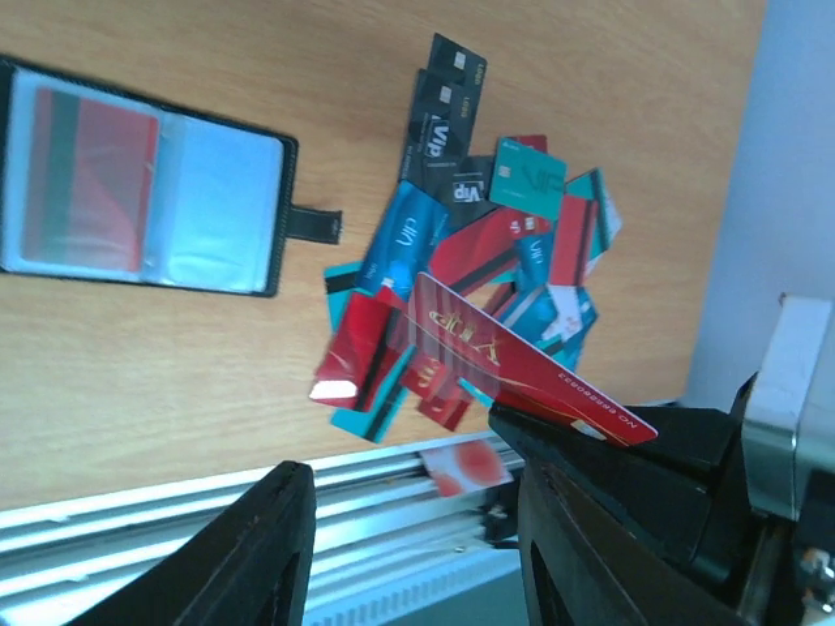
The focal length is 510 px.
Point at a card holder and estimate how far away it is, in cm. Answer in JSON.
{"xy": [128, 188], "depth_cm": 27.3}
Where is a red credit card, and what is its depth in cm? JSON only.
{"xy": [483, 352], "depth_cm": 16.7}
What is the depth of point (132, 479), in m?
0.314
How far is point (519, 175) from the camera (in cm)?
43.7
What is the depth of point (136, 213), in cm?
27.7
